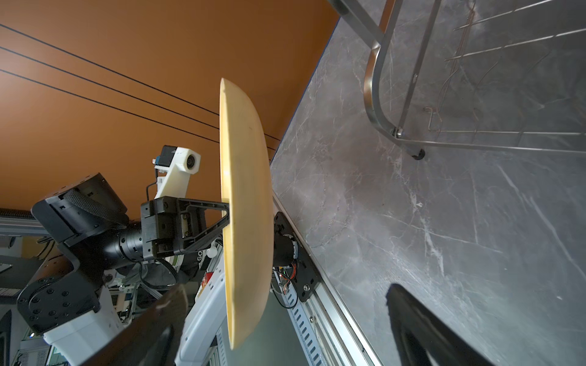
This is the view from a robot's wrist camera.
which one is more distant pixel (175,45) or pixel (216,323)
Use a full sentence. Out of pixel (175,45) and pixel (216,323), the one further from the camera is pixel (175,45).
How far away does pixel (59,97) sit from the point where this was shot, in cm? Use a full sentence. Pixel (59,97) has a depth from the camera of 43.7 centimeters.
How far into the scene is pixel (125,225), counting from the camera, in cm? Use a full sentence. Along the camera's viewing axis, pixel (125,225) is 27.8 centimeters out.
In terms of depth, which comes first from the camera: pixel (350,217) or pixel (466,322)? Use a full sentence. Between pixel (350,217) and pixel (466,322), the one more in the foreground is pixel (466,322).
Need depth of pixel (73,66) from the camera. Use cm. Use a full sentence. The camera is separated from pixel (73,66) by 41.9 centimeters.
I'm wondering how far pixel (175,45) is from pixel (216,323). Use cm. Use a full sentence. Taking depth into account, pixel (216,323) and pixel (175,45) are 55.4 centimeters apart.
Straight-line distance, pixel (125,225) to pixel (73,66), in cm? Use a full sentence. Between pixel (125,225) and pixel (73,66), the distance is 37.8 centimeters.
